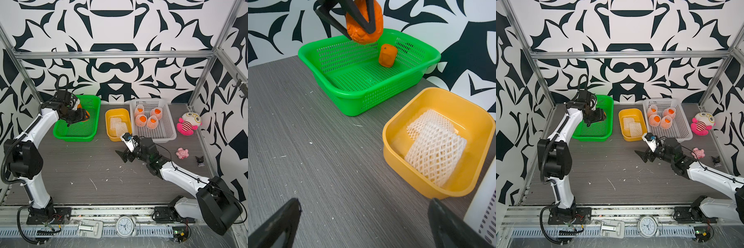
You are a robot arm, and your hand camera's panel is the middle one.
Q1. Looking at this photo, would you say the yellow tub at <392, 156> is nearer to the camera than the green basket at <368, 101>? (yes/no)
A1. yes

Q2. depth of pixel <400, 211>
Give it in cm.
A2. 23.4 centimeters

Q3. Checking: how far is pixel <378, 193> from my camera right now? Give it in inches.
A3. 9.8 inches

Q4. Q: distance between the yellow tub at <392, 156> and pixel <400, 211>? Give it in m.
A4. 0.086 meters

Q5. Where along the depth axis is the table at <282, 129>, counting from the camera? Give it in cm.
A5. 32.1 centimeters

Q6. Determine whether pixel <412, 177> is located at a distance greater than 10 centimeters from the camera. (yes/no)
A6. yes

